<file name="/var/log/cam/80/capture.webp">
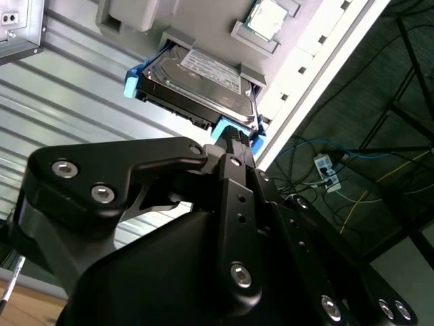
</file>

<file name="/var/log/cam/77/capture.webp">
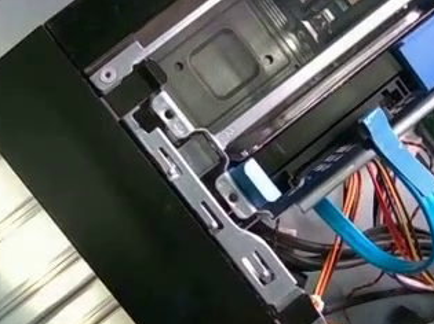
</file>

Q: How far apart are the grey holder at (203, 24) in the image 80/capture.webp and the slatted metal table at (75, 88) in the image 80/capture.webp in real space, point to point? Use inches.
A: 7.8
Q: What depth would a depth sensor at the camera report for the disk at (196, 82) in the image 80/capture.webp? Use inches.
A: 8.8
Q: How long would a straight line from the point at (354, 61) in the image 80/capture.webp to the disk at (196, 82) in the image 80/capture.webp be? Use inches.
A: 43.7
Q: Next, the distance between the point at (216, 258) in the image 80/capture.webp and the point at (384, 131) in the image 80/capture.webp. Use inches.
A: 55.8
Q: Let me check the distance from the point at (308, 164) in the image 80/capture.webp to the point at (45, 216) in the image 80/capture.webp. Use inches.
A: 55.4
